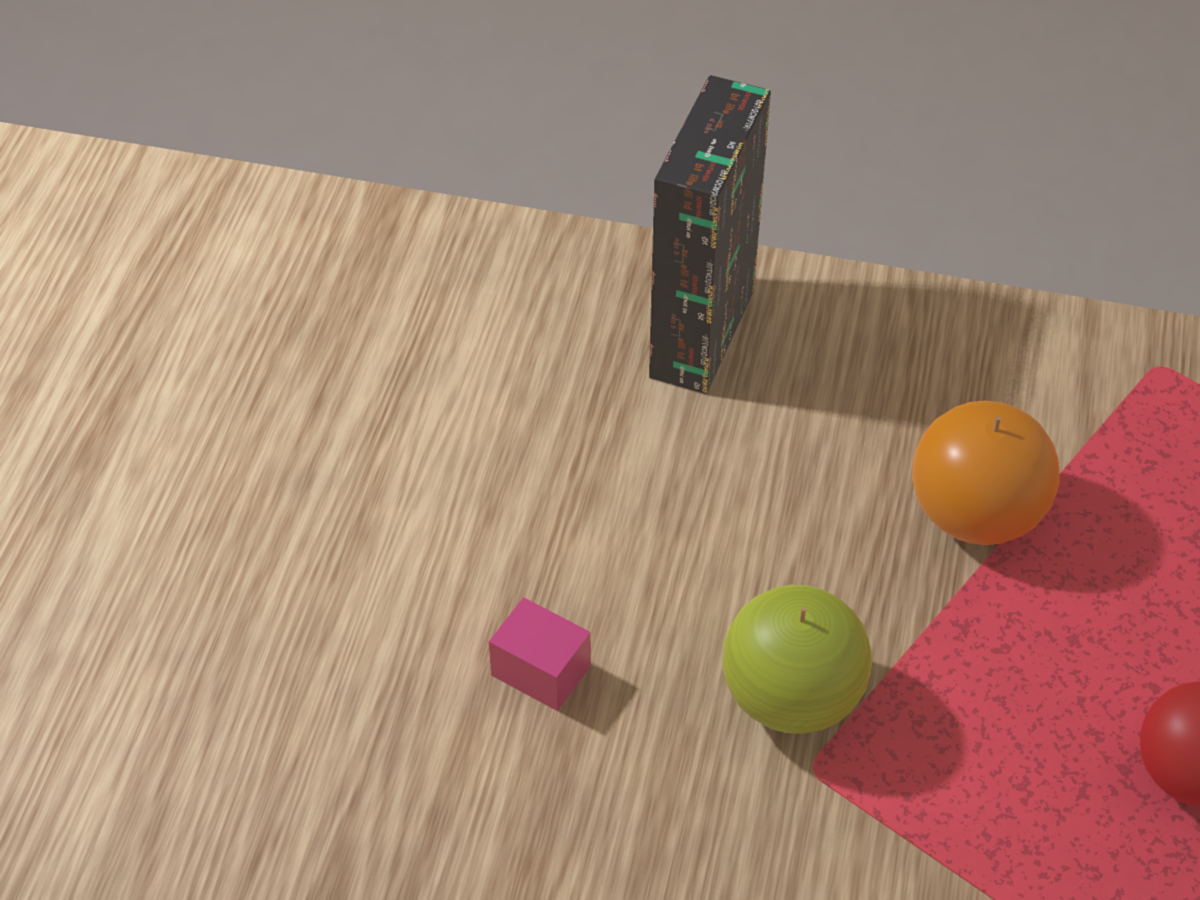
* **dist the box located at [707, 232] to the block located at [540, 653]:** 0.25 m
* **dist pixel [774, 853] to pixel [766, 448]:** 0.26 m
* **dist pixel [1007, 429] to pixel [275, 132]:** 1.76 m
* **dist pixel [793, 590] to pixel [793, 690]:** 0.05 m
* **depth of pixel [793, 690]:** 1.01 m
